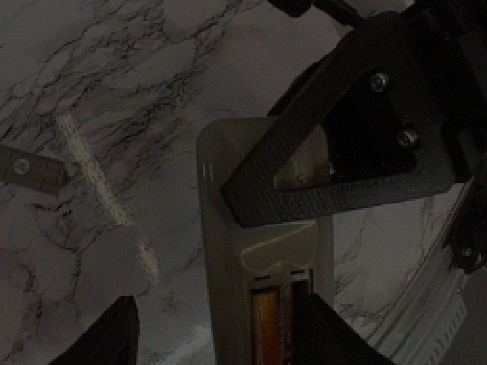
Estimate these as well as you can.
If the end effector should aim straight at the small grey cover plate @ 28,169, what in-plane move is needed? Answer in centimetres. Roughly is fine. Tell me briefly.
You'd go 13 centimetres to the left and 0 centimetres up.

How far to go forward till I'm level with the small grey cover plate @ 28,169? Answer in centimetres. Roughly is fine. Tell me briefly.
10 centimetres forward.

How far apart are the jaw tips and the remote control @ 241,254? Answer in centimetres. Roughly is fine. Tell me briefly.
About 2 centimetres.

